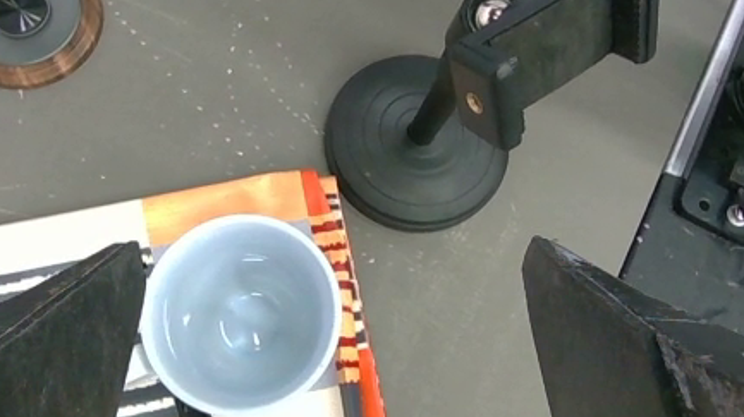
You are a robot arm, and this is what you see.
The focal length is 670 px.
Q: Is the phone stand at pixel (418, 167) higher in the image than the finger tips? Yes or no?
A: yes
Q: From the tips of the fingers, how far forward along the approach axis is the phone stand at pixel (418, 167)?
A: ~17.6 centimetres
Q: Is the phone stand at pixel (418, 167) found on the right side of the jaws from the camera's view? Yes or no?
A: yes
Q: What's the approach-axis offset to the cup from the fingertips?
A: ~8.4 centimetres
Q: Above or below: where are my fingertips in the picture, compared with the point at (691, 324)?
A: above
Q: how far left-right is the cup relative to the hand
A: left 4.8 centimetres
